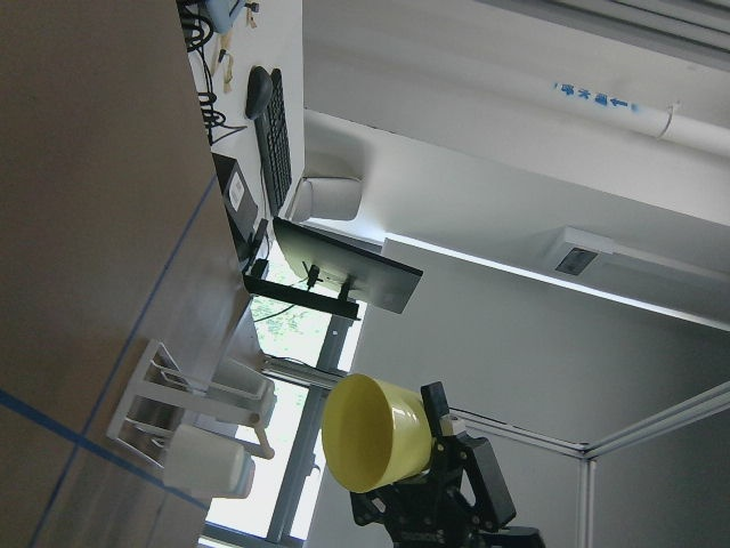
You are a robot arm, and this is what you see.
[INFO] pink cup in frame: no
